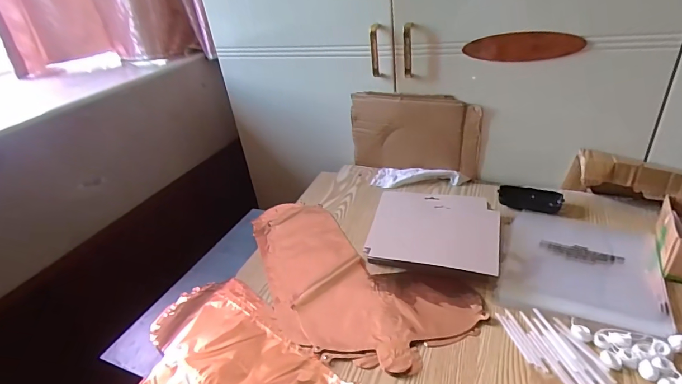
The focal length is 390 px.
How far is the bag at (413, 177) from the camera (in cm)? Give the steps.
Opposite edges: (373, 178), (468, 178)
True size ≈ 20.7 cm
Apparent size = 468 - 373 = 95 px
Depth = focal length × true size / apparent size = 390 × 20.7 / 95 = 85.0 cm
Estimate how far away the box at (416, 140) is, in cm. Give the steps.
Opposite edges: (351, 129), (481, 139)
True size ≈ 27.9 cm
Apparent size = √((481 - 351)² + (139 - 129)²) = 130 px
Depth = focal length × true size / apparent size = 390 × 27.9 / 130 = 83.7 cm
